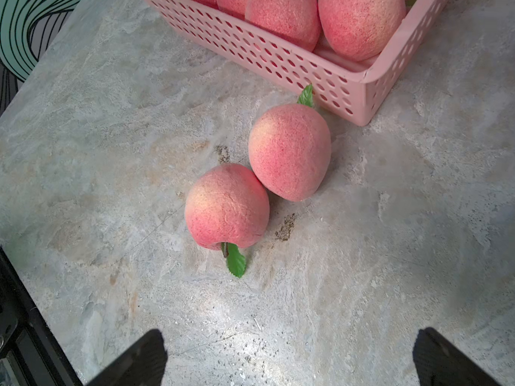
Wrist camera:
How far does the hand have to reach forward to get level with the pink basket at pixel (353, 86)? 0.14 m
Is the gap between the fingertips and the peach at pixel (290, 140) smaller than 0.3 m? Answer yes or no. yes
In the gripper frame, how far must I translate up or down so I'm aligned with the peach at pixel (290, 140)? 0.04 m up
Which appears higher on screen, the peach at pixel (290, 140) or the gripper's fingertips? the peach at pixel (290, 140)
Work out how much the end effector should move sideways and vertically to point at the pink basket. 0.05 m right; 0.07 m up
